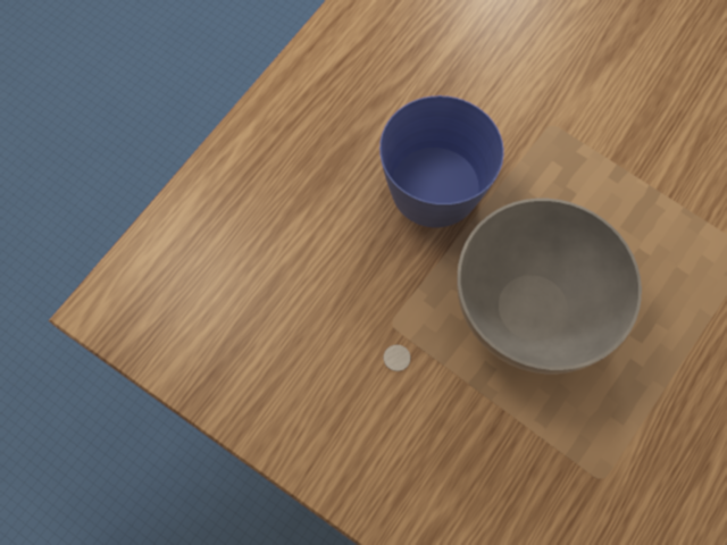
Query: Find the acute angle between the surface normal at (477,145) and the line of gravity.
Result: 80 degrees.
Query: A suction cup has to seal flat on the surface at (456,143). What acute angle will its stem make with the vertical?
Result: 79 degrees.
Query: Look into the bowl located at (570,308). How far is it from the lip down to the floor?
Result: 73 millimeters.
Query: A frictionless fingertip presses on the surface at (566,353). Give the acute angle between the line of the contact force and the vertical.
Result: 46 degrees.
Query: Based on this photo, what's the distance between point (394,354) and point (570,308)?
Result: 173 millimeters.
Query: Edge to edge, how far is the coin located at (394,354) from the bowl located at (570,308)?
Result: 66 millimeters.
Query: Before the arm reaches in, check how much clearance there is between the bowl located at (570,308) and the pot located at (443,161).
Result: 20 millimeters.
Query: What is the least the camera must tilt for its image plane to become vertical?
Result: 69 degrees.
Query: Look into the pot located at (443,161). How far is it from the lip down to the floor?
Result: 75 millimeters.
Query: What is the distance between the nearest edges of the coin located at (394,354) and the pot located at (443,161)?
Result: 123 millimeters.
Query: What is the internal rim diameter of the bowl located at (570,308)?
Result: 154 millimeters.
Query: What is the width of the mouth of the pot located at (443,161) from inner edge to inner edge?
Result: 112 millimeters.
